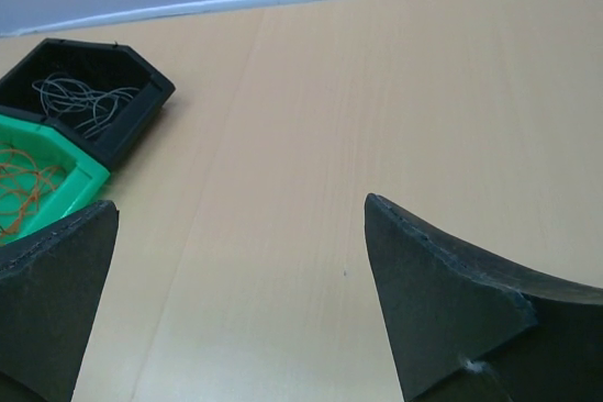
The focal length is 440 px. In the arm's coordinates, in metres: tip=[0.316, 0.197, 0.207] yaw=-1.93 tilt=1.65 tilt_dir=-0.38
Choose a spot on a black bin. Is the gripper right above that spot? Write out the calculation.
Black bin: at (109, 67)
Going straight down, the gripper lands at: (328, 377)
Error right in the picture ≈ -0.199 m
Error up in the picture ≈ 0.323 m
Picture right, in the arm's axes = (cos(yaw), sin(yaw)) = (cos(-1.93), sin(-1.93)) = (-0.352, -0.936)
Picture up, in the arm's axes = (-sin(yaw), cos(yaw)) = (0.936, -0.352)
Move = error right × picture right + error up × picture up = -0.199 × (-0.352, -0.936) + 0.323 × (0.936, -0.352) = (0.372, 0.073) m
New position = tip + move = (0.316, 0.197) + (0.372, 0.073) = (0.688, 0.270) m
Length of the move = √(0.372² + 0.073²) = 0.379 m
Lined up (within 0.02 m)? 0.379 ≥ 0.02, so no
